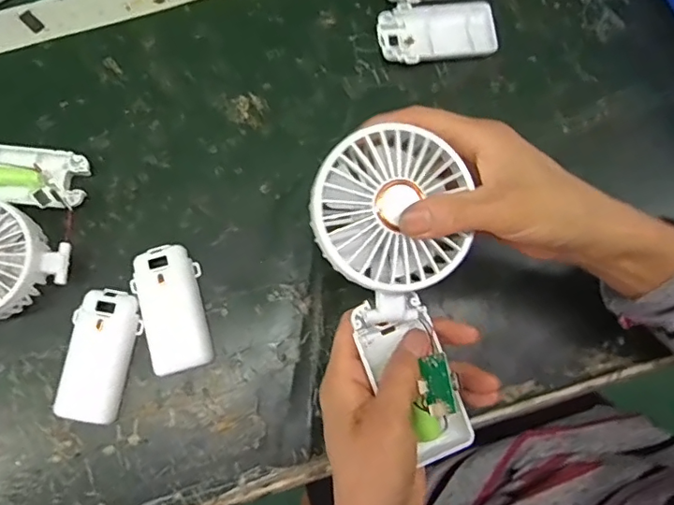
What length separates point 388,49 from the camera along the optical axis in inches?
17.15

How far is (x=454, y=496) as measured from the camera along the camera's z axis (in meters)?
0.432

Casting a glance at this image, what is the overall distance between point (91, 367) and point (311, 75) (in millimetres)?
287

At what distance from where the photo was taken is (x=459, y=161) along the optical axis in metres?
0.285

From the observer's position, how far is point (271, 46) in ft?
1.484

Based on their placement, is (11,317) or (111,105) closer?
(11,317)

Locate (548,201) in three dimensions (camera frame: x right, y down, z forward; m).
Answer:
(0.107, -0.026, 0.270)

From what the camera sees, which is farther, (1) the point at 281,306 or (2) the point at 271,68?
(2) the point at 271,68

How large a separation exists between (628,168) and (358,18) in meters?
0.258

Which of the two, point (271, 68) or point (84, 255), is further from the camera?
point (271, 68)

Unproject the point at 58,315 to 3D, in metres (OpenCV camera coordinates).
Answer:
(-0.209, 0.047, 0.395)

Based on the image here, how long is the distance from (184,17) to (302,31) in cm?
10.2

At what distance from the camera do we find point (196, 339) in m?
0.392

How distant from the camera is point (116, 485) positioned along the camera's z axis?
1.225 feet

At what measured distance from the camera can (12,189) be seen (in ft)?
1.384

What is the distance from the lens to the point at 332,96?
1.451 ft

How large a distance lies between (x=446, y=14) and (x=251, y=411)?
357 mm

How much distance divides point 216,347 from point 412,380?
0.175m

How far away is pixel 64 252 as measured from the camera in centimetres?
38.4

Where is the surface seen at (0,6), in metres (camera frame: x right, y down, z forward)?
(-0.298, -0.218, 0.469)

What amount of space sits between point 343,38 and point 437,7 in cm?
8.3
